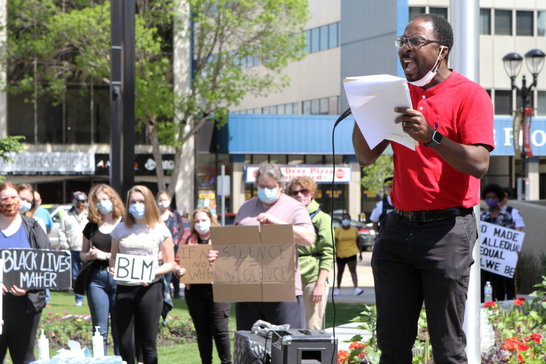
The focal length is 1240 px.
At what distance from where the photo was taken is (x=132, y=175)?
1552 cm

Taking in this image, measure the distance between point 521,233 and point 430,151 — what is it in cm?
1242

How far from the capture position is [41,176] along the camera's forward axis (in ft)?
193

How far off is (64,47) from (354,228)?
97.3 ft

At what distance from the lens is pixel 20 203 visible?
14461 millimetres

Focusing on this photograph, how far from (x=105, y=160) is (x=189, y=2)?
40.8 feet

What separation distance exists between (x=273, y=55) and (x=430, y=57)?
1902 inches

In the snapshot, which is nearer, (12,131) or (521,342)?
(521,342)

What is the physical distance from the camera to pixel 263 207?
35.2 feet

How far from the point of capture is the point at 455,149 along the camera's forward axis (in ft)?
16.5

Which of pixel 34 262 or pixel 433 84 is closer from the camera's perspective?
pixel 433 84

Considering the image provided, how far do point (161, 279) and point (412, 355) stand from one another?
6384 mm

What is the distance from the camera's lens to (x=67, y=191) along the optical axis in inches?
2368

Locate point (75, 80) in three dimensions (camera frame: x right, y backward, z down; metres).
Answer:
(-9.44, -59.02, -4.83)

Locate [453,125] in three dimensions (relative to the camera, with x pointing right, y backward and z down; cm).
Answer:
(80, -545, -25)

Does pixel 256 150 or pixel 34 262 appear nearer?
pixel 34 262

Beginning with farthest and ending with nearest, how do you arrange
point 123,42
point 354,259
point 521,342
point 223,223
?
point 223,223
point 354,259
point 123,42
point 521,342

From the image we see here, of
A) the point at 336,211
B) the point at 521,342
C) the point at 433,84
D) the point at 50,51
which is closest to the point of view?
the point at 433,84

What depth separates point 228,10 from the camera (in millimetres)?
51389

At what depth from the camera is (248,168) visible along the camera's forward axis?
6253cm

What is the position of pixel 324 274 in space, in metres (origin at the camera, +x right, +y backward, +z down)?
(0.51, -12.19, 0.91)

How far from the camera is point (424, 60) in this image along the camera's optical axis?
18.0 feet

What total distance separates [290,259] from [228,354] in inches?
79.8
